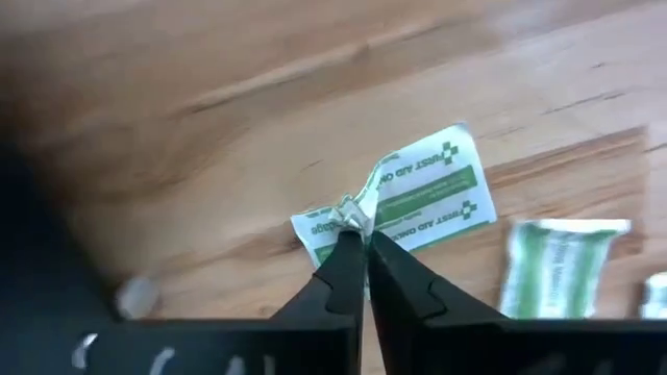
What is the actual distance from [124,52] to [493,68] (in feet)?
0.272

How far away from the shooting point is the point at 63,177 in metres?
0.088

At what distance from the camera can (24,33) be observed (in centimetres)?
7.5

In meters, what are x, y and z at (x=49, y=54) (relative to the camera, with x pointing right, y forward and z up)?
(-0.066, 0.077, 0.031)

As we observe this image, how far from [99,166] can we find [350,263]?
0.069 metres

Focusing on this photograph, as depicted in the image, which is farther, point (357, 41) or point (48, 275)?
point (48, 275)

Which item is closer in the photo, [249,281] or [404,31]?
[404,31]

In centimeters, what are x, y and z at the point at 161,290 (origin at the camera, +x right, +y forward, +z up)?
(-5.2, 10.0, -3.0)

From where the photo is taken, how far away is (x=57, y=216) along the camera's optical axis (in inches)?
3.67

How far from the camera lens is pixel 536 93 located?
2.97 inches

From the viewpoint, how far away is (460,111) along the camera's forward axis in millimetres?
78

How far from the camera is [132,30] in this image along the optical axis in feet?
0.243

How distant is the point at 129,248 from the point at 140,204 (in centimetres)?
1.6

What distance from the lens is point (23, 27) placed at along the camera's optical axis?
7.5 centimetres

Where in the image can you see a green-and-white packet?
(422, 193)

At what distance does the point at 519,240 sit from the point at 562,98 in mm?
35

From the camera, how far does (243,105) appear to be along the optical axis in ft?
0.254
